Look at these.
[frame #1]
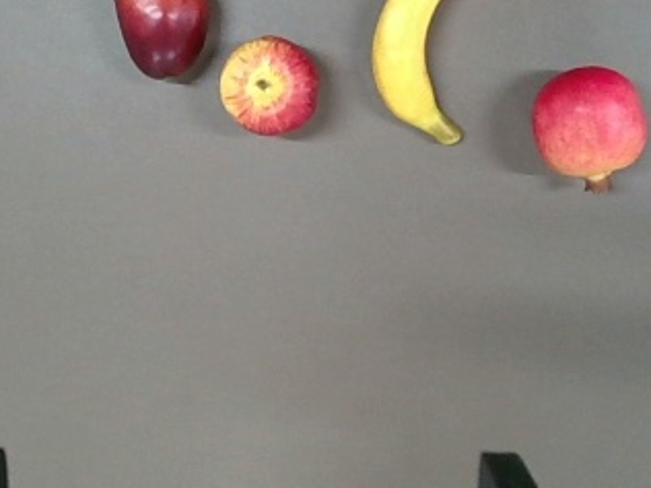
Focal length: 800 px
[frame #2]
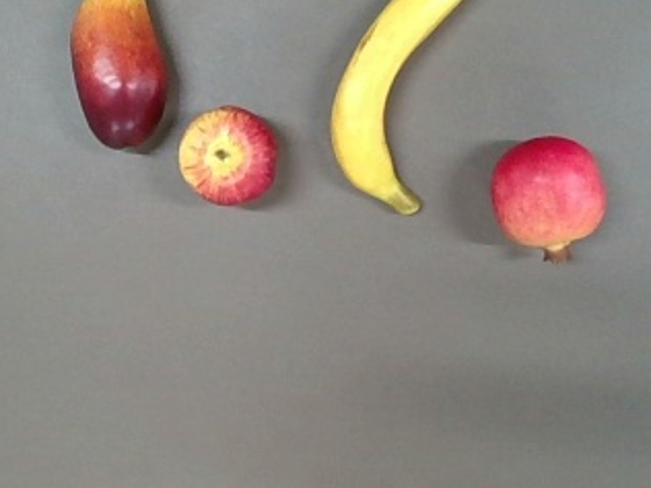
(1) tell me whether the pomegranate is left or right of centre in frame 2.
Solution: right
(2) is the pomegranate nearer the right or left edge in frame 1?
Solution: right
